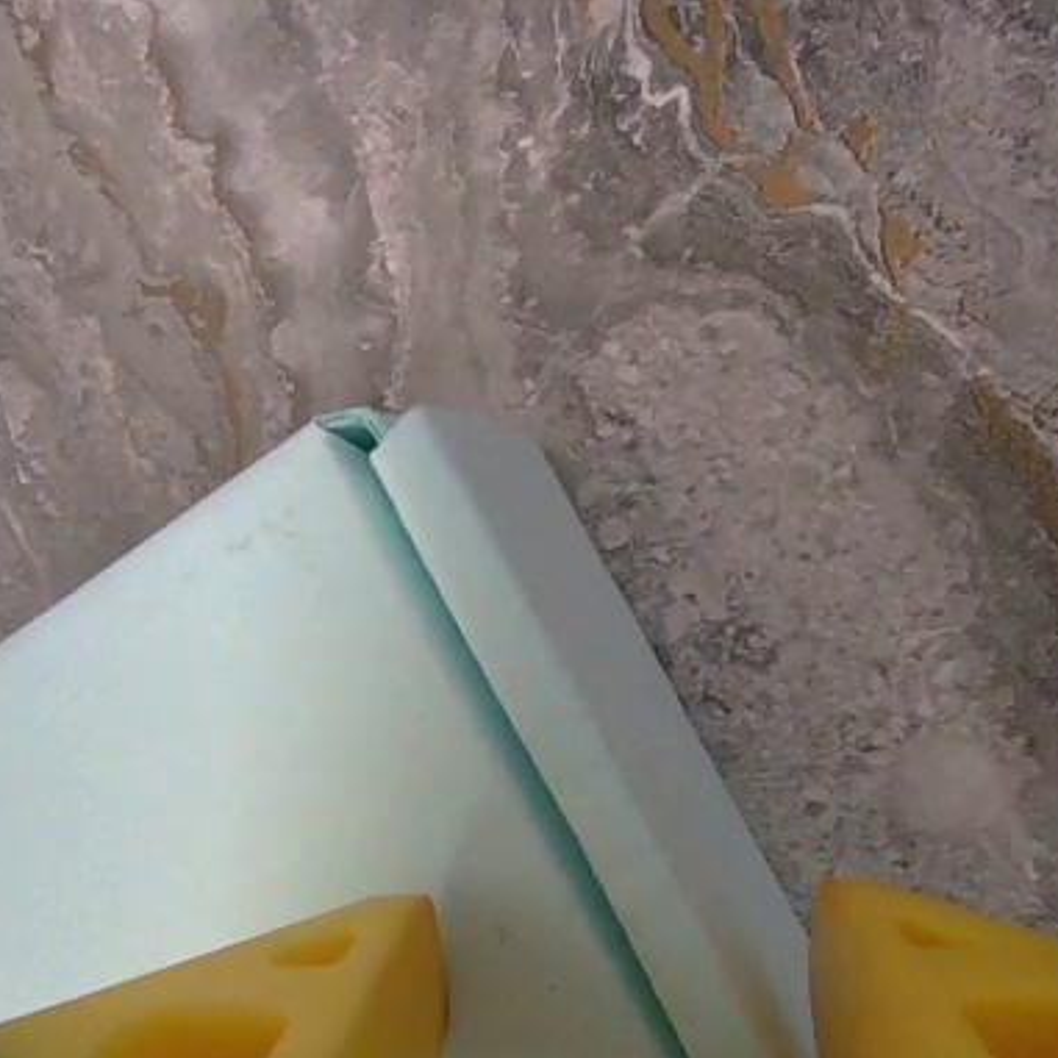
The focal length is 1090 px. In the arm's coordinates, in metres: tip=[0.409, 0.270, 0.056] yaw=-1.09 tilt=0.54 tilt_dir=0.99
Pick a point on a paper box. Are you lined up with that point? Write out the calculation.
Paper box: at (137, 806)
Spot straight below the gripper: (626, 939)
Gap right in the image ≈ -0.046 m
Gap up in the image ≈ 0.011 m
Image right, in the arm's axes = (cos(yaw), sin(yaw)) = (cos(-1.09), sin(-1.09)) = (0.462, -0.887)
Image up, in the arm's axes = (-sin(yaw), cos(yaw)) = (0.887, 0.462)
Move = gap right × image right + gap up × image up = -0.046 × (0.462, -0.887) + 0.011 × (0.887, 0.462) = (-0.011, 0.046) m
Target = tip + move = (0.409, 0.270) + (-0.011, 0.046) = (0.398, 0.316) m
Length of the move = √((-0.011)² + 0.046²) = 0.047 m
Lined up (within 0.02 m)? 0.047 ≥ 0.02, so no
